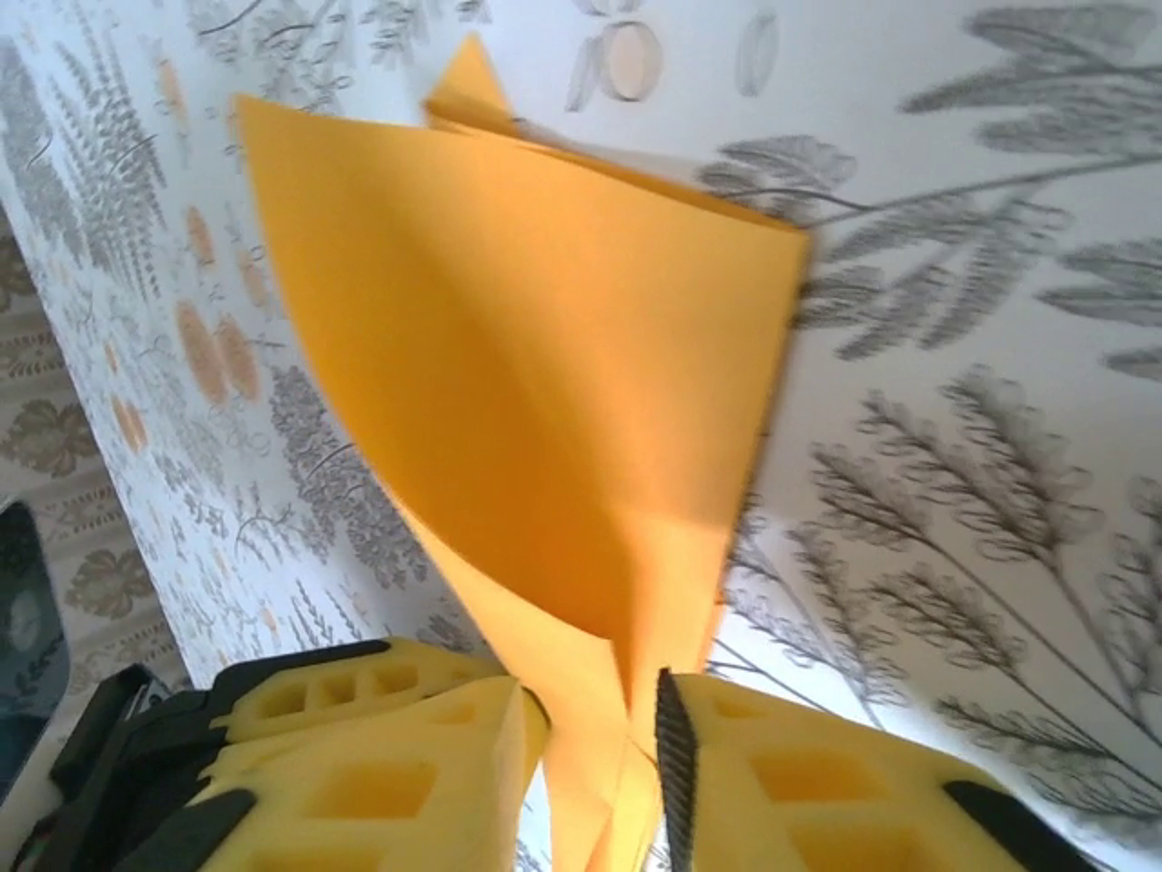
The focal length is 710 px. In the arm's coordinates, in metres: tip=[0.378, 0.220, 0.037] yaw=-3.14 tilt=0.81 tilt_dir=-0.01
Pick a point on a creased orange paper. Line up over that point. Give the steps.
Creased orange paper: at (541, 331)
Spot straight below the gripper: (715, 614)
Offset right in the image ~ -0.033 m
Offset up in the image ~ 0.039 m
Image right, in the arm's axes = (cos(yaw), sin(yaw)) = (cos(-3.14), sin(-3.14)) = (-1.000, -0.002)
Image up, in the arm's axes = (-sin(yaw), cos(yaw)) = (0.002, -1.000)
Move = offset right * image right + offset up * image up = -0.033 * (-1.000, -0.002) + 0.039 * (0.002, -1.000) = (0.033, -0.039) m
Goal = tip + move = (0.378, 0.220) + (0.033, -0.039) = (0.411, 0.181) m
Distance to move = sqrt(0.033**2 + (-0.039)**2) = 0.051 m
Already lined up (within 0.02 m)? 0.051 >= 0.02, so no
